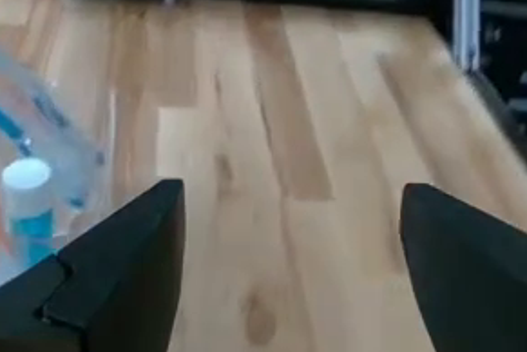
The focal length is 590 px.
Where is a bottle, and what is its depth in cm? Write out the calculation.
Position in the image: (26, 176)
Endpoints: (5, 214), (52, 211)
Apparent size = sqrt((52 - 5)**2 + (214 - 211)**2) = 47 px
Actual size ~ 2.3 cm
Depth = focal length * actual size / apparent size = 590 * 2.3 / 47 = 28.9 cm
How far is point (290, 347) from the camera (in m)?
0.34
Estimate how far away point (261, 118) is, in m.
0.51
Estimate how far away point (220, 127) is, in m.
0.49
